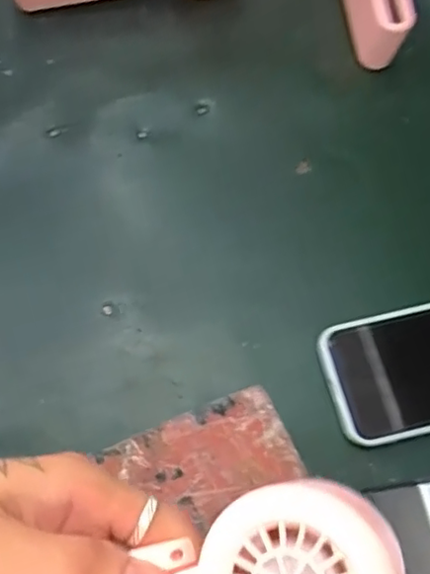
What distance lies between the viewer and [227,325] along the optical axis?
1.263 ft

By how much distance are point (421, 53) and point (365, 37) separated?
0.177ft

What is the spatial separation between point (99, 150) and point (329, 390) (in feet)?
0.71

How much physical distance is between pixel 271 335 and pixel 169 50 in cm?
21.6

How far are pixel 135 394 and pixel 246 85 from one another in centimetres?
23.2

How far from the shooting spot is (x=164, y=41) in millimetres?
451

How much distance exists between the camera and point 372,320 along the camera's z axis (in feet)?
1.27

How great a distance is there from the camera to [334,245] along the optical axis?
414mm

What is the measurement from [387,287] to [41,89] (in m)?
0.27

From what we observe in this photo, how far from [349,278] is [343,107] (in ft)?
0.42

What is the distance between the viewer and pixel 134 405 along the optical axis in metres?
0.38

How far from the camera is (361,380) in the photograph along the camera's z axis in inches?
14.66

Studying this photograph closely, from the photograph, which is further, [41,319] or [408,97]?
[408,97]

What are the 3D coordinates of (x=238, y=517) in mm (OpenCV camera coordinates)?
(7, 72, 183)

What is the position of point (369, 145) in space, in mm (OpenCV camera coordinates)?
(103, -93, 444)

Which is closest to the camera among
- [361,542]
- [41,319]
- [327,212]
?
[361,542]

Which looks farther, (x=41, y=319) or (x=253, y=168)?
(x=253, y=168)

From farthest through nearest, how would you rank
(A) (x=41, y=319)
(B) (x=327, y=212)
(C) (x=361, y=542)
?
1. (B) (x=327, y=212)
2. (A) (x=41, y=319)
3. (C) (x=361, y=542)

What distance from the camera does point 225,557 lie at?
0.590 ft

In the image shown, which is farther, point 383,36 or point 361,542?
point 383,36

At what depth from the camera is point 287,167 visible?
43.4cm

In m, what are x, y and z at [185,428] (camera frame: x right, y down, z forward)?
(-0.016, 0.076, 0.316)

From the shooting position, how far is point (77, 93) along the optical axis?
43.6 cm
